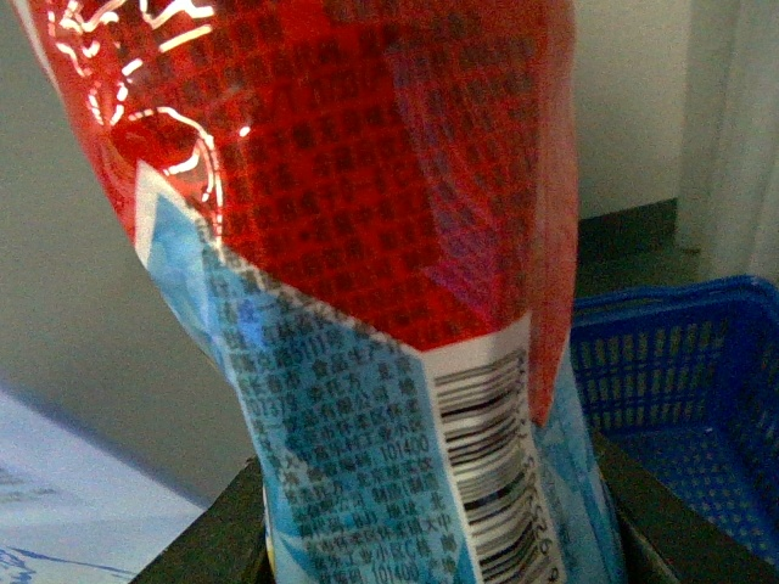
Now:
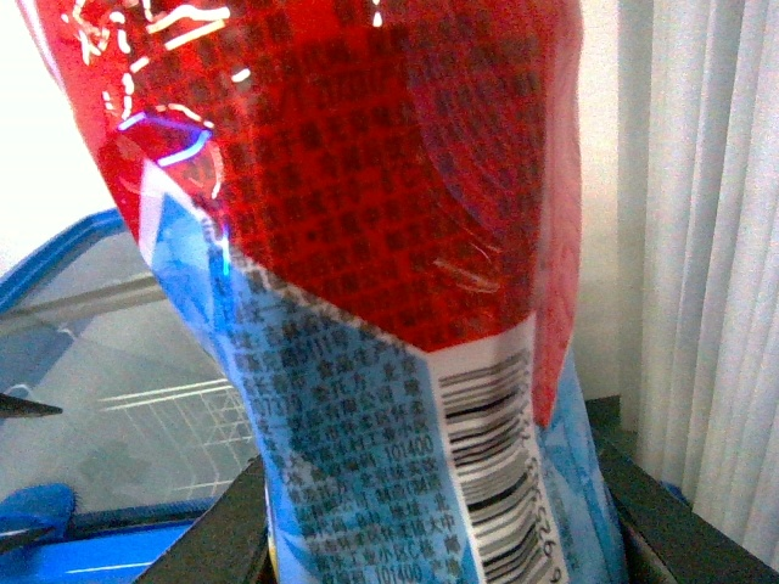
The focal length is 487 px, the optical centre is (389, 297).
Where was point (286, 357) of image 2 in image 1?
moved
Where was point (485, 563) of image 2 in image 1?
moved
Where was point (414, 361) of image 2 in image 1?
moved
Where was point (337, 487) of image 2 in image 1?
moved
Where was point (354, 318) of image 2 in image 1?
moved
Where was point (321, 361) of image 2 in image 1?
moved
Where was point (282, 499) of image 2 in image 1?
moved
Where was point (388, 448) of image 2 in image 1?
moved
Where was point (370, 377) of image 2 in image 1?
moved
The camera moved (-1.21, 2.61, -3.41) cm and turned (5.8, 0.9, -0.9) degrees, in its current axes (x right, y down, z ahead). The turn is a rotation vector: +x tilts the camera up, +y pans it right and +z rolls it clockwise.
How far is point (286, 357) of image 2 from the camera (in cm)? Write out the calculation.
In image 1: it moved, so can't triangulate
Estimated depth ≈ 6.0 cm
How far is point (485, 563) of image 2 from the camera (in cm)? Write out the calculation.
In image 1: it moved, so can't triangulate
Estimated depth ≈ 6.2 cm
